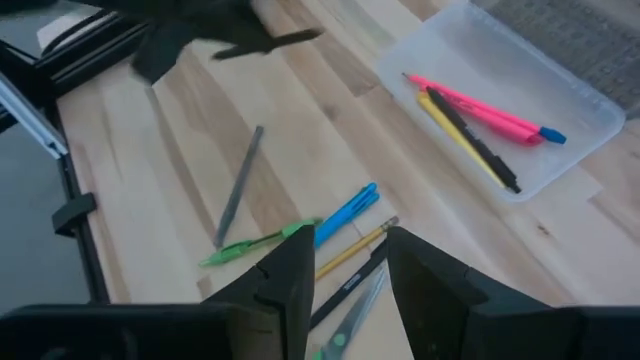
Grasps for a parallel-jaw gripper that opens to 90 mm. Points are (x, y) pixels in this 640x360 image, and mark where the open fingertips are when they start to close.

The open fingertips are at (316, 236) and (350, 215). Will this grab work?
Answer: No

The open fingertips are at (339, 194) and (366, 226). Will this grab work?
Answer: Yes

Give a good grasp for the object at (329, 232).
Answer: [[340, 196], [361, 227]]

